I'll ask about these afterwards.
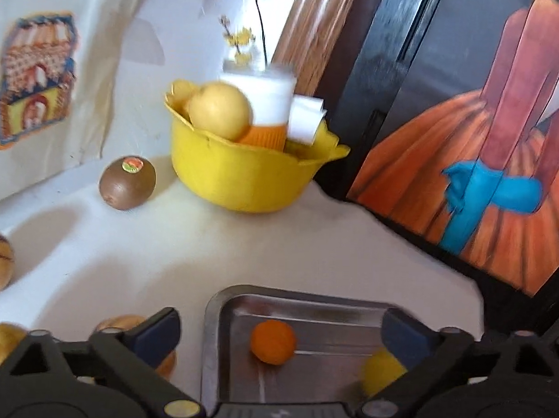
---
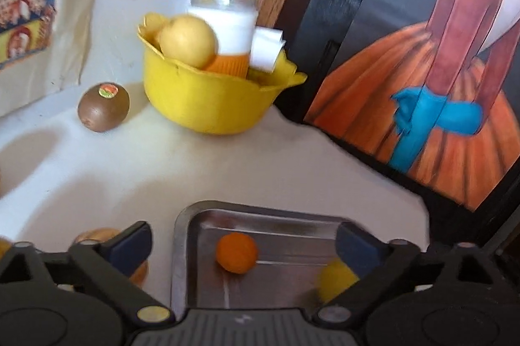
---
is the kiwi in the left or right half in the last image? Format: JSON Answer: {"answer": "left"}
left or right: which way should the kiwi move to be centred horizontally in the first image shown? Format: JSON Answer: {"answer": "right"}
